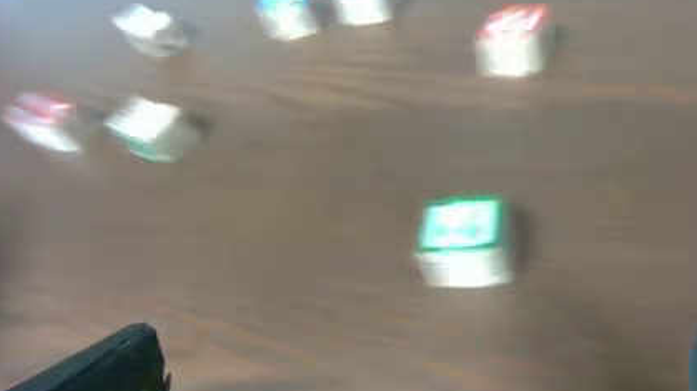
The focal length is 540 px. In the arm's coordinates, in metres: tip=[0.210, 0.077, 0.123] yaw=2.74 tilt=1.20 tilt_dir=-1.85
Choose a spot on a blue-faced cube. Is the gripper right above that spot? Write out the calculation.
Blue-faced cube: pixel (283, 4)
Spot straight below the gripper: below the image
Error right in the image ≈ -0.145 m
Error up in the image ≈ 0.351 m
Image right, in the arm's axes = (cos(yaw), sin(yaw)) = (cos(2.74), sin(2.74)) = (-0.920, 0.391)
Image up, in the arm's axes = (-sin(yaw), cos(yaw)) = (-0.391, -0.920)
Move = error right · image right + error up · image up = -0.145 · (-0.920, 0.391) + 0.351 · (-0.391, -0.920) = (-0.004, -0.380) m
Goal = tip + move = (0.210, 0.077) + (-0.004, -0.380) = (0.206, -0.303) m
Distance to move = √((-0.004)² + (-0.380)²) = 0.380 m
Lined up (within 0.02 m)? 0.380 ≥ 0.02, so no
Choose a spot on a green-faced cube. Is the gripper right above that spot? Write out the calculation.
Green-faced cube: pixel (150, 125)
Spot straight below the gripper: below the image
Error right in the image ≈ -0.226 m
Error up in the image ≈ 0.234 m
Image right, in the arm's axes = (cos(yaw), sin(yaw)) = (cos(2.74), sin(2.74)) = (-0.920, 0.391)
Image up, in the arm's axes = (-sin(yaw), cos(yaw)) = (-0.391, -0.920)
Move = error right · image right + error up · image up = -0.226 · (-0.920, 0.391) + 0.234 · (-0.391, -0.920) = (0.116, -0.304) m
Goal = tip + move = (0.210, 0.077) + (0.116, -0.304) = (0.326, -0.227) m
Distance to move = √(0.116² + (-0.304)²) = 0.325 m
Lined up (within 0.02 m)? 0.325 ≥ 0.02, so no
